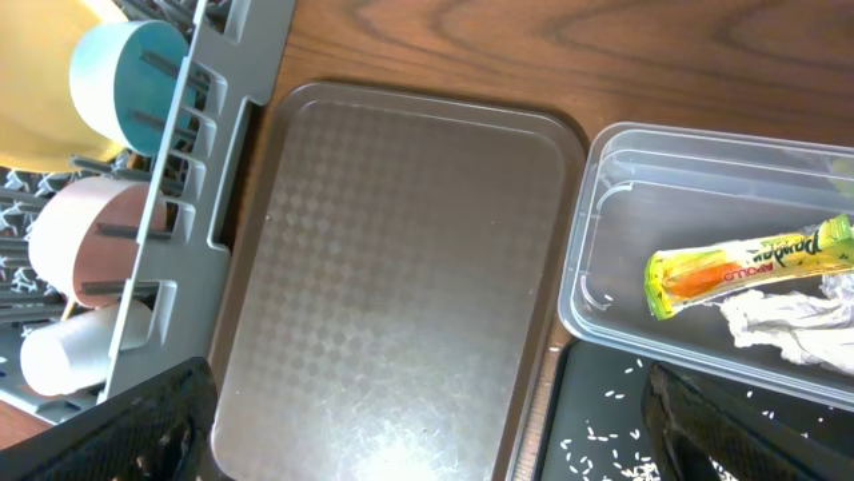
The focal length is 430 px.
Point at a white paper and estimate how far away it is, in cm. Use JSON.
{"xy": [789, 328], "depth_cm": 28.6}
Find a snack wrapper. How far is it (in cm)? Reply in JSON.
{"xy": [747, 258], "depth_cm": 29.7}
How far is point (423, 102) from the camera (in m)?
0.40
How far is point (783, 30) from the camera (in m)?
0.33
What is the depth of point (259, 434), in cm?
41.5
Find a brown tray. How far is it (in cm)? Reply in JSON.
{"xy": [399, 267], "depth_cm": 39.4}
